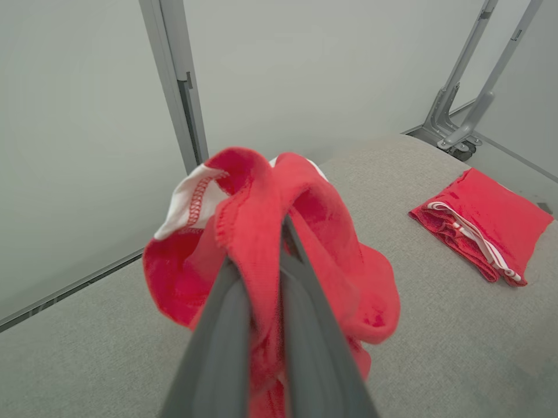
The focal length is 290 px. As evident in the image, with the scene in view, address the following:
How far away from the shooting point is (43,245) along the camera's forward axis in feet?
1.879

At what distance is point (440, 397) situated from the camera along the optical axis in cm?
31.8

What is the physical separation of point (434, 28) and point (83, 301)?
3.651ft

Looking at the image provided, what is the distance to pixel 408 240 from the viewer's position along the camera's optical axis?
449 millimetres

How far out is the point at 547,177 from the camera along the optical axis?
102.6 cm

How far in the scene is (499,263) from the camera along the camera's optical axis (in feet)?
1.314

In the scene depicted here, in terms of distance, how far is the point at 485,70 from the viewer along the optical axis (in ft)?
3.516

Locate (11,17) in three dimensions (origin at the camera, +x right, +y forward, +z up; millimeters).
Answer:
(-346, 332, 249)

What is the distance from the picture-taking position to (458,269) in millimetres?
421

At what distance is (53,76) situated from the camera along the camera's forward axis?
1.320 feet

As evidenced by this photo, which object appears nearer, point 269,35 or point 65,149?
point 65,149

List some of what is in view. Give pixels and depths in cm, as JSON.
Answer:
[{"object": "folded garment", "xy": [483, 220], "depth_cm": 44.8}]

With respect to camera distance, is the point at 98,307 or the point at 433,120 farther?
the point at 433,120

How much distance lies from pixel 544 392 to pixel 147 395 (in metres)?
0.458

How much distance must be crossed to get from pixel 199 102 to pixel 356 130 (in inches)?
23.12

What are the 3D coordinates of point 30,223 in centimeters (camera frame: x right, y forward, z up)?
(-47.9, 52.5, -2.8)

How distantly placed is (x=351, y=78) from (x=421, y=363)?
2.331 feet

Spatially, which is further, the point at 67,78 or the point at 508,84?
the point at 508,84
